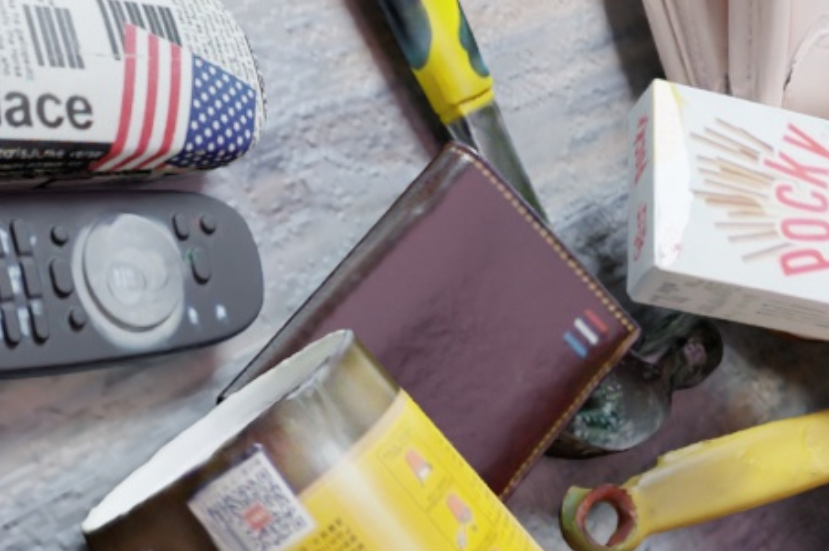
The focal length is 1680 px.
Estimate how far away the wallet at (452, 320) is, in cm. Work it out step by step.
Endpoints: (459, 143), (220, 403)
Physical size ≈ 11.6 cm
Size in the image = √((459 - 220)² + (403 - 143)²) = 353 px
Distance = focal length × physical size / size in the image = 1680 × 11.6 / 353 = 55.2 cm
